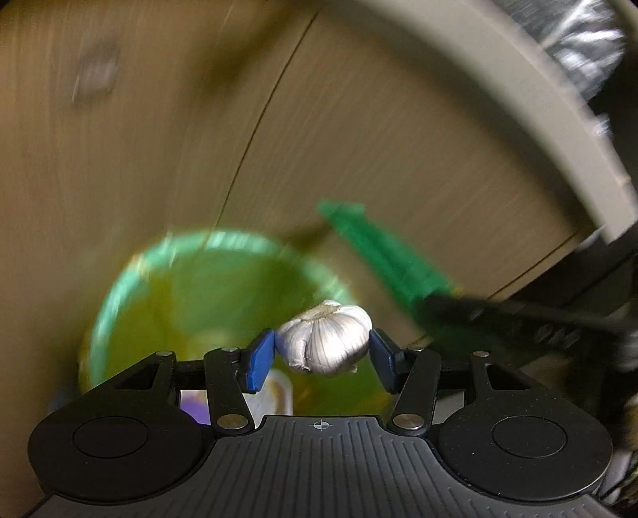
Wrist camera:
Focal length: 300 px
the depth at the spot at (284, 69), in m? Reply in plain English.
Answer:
The estimated depth of the spot at (284, 69) from the camera is 0.219 m.
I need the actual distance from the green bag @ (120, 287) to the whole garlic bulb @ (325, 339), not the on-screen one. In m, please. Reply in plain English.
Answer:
In the real scene, the green bag @ (120, 287) and the whole garlic bulb @ (325, 339) are separated by 0.237 m, point to point.
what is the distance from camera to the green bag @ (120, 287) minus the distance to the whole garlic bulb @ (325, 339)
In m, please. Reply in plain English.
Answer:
Along the optical axis, the green bag @ (120, 287) is offset behind the whole garlic bulb @ (325, 339) by 0.124 m.
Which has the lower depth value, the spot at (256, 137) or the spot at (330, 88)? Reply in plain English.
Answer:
Depth-wise, of the spot at (256, 137) and the spot at (330, 88), the nearer is the spot at (330, 88).
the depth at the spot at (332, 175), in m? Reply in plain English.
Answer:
Measured from the camera, the spot at (332, 175) is 0.283 m away.
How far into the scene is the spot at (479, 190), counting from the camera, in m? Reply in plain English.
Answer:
The scene depth at the spot at (479, 190) is 0.247 m.
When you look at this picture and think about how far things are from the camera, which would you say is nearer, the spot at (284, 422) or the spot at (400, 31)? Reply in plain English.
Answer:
From the camera's viewpoint, the closer of the spot at (284, 422) and the spot at (400, 31) is the spot at (284, 422).
